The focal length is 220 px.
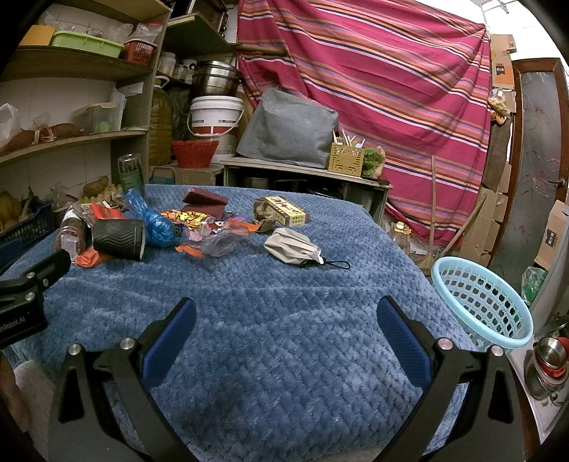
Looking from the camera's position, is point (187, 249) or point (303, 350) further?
point (187, 249)

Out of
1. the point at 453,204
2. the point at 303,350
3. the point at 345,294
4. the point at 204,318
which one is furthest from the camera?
the point at 453,204

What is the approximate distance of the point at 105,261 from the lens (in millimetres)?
233

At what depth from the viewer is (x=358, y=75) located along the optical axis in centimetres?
100.8

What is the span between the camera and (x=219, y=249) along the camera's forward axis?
291 millimetres

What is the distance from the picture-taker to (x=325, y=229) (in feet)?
1.397

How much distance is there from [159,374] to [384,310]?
105 millimetres

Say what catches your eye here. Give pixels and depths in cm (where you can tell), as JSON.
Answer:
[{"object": "light blue basket", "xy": [483, 299]}, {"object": "small yellow box", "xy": [285, 211], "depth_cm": 44.3}, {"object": "grey face mask", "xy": [293, 246], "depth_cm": 30.7}]

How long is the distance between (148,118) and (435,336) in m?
1.113

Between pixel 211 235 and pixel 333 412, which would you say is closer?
pixel 333 412

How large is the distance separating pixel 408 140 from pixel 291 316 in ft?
4.598

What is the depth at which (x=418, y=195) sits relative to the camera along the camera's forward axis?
4.234ft

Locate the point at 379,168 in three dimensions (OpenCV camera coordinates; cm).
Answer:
(50.7, -35.2, 107.5)

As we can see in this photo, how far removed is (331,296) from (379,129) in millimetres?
1251

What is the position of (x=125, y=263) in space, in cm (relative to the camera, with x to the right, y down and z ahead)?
(-22.0, 4.1, 24.0)

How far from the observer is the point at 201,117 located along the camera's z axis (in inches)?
38.37

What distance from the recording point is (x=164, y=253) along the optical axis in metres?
0.282

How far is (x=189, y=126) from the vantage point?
1.029 m
